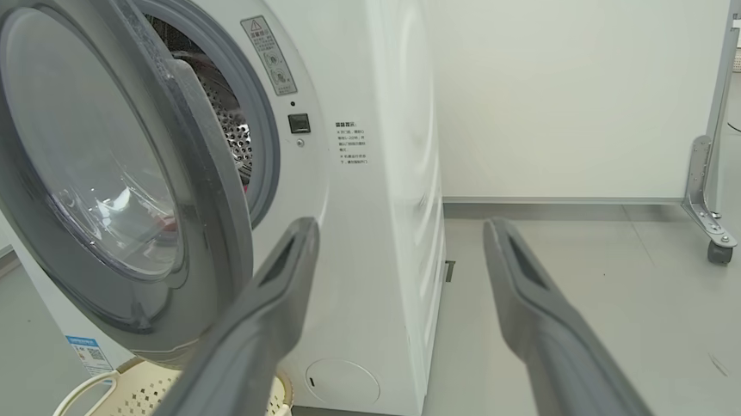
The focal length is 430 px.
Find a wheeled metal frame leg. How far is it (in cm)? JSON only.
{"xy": [723, 242], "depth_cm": 84.1}
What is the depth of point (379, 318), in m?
0.515
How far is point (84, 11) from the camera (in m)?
0.271
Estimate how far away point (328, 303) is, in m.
0.519
